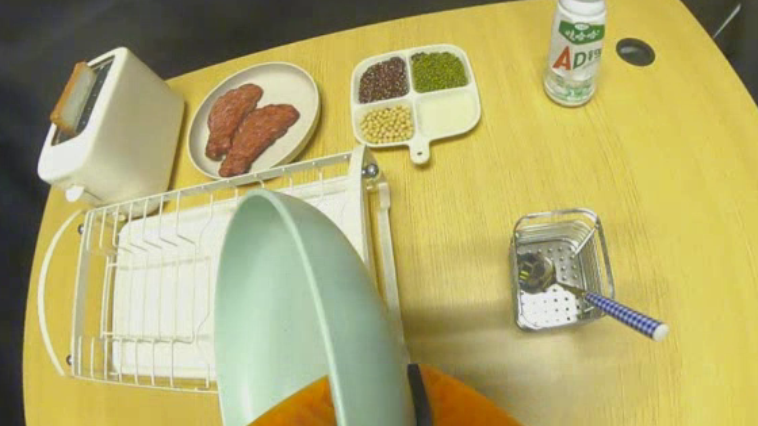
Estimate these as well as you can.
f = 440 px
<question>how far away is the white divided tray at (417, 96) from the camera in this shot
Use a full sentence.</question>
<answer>The z-distance from the camera to the white divided tray at (417, 96) is 53.1 cm.</answer>
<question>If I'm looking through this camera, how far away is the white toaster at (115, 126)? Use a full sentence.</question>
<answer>The distance between the lens and the white toaster at (115, 126) is 47.8 cm.</answer>
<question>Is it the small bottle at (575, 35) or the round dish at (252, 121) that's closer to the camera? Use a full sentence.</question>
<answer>Comparing how far the small bottle at (575, 35) and the round dish at (252, 121) are from the camera, the nearer is the small bottle.</answer>
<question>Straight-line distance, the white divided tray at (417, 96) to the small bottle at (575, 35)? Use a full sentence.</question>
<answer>The real-world distance between the white divided tray at (417, 96) and the small bottle at (575, 35) is approximately 21.5 cm.</answer>
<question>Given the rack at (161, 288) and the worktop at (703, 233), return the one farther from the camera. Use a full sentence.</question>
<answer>Between the rack at (161, 288) and the worktop at (703, 233), the greater distance from the camera belongs to the rack.</answer>
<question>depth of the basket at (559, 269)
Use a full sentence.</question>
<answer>The estimated depth of the basket at (559, 269) from the camera is 39.8 cm.</answer>
